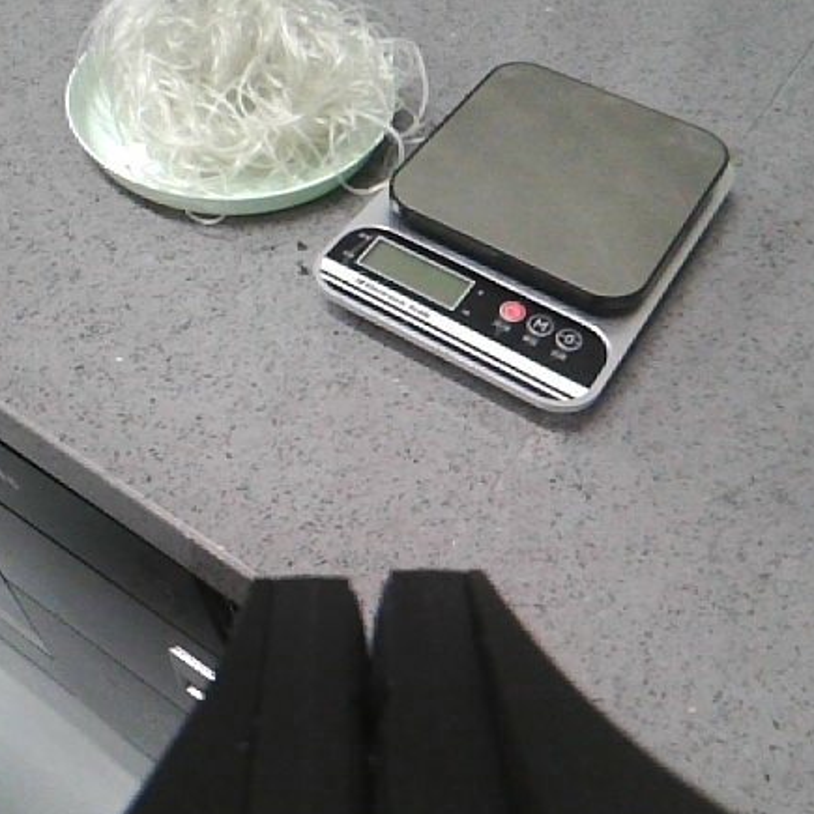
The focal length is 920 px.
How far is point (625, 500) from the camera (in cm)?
39.3
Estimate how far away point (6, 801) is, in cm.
107.4
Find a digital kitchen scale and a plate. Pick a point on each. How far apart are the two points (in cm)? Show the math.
Digital kitchen scale: pixel (526, 242), depth ≈ 43.3 cm
Plate: pixel (126, 161), depth ≈ 49.5 cm
Offset across the image ≈ 20.9 cm
Depth offset = 49.5 − 43.3 = 6.2 cm
Straight-line distance = √(offset across the image² + depth offset²) = √(20.9² + 6.2²) = 21.8 cm
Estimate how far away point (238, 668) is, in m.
0.091
